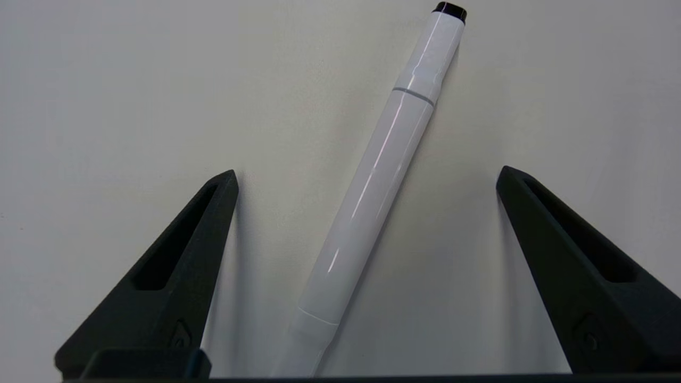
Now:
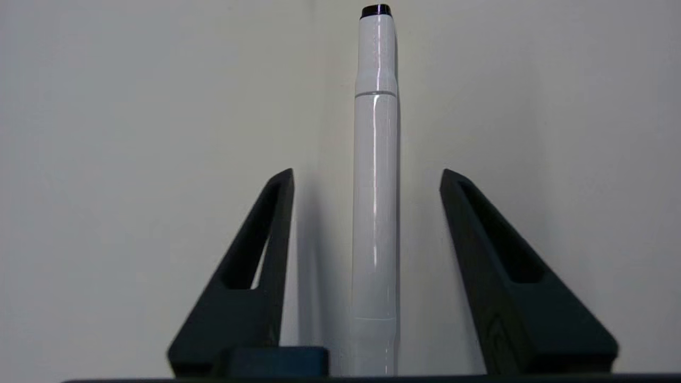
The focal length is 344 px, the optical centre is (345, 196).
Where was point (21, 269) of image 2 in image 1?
out of view
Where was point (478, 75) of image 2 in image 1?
out of view
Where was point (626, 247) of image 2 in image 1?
out of view
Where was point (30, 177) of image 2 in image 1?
out of view
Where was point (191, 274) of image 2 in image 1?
out of view
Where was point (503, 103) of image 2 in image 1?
out of view
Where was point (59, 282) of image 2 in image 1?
out of view
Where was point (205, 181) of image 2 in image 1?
out of view
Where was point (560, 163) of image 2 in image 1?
out of view
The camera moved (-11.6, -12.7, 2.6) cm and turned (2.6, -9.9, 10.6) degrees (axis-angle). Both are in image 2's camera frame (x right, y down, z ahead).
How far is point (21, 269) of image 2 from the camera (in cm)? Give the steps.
Match in image 1: out of view, so can't triangulate
Estimated depth ≈ 18.0 cm
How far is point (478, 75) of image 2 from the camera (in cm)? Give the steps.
Match in image 1: out of view, so can't triangulate
Estimated depth ≈ 14.0 cm
